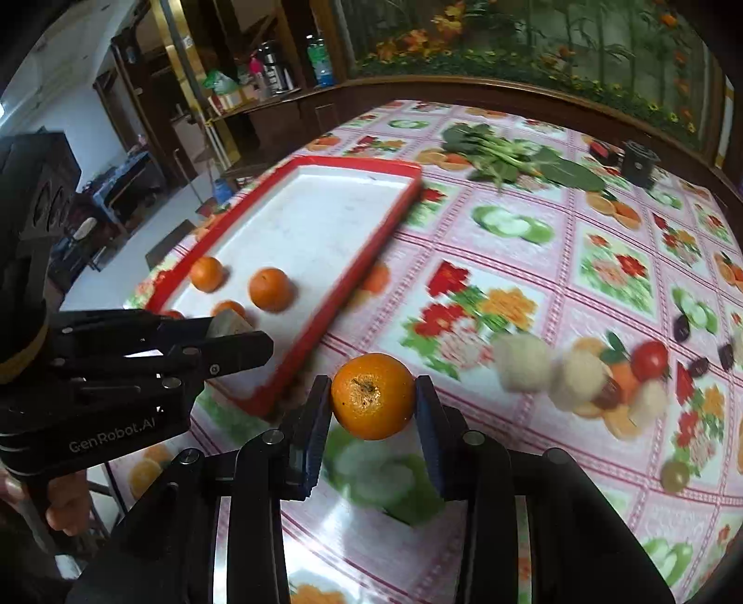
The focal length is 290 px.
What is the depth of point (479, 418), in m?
0.157
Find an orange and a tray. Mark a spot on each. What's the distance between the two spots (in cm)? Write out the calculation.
Orange: at (372, 393), depth ~ 10.0 cm
Tray: at (318, 221), depth ~ 29.9 cm
Difference across the image ~ 13.9 cm
Depth difference = 29.9 - 10.0 = 19.9 cm
Distance = sqrt(difference across the image**2 + depth difference**2) = sqrt(13.9**2 + 19.9**2) = 24.3 cm
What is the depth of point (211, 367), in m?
0.107
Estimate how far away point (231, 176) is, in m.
1.353
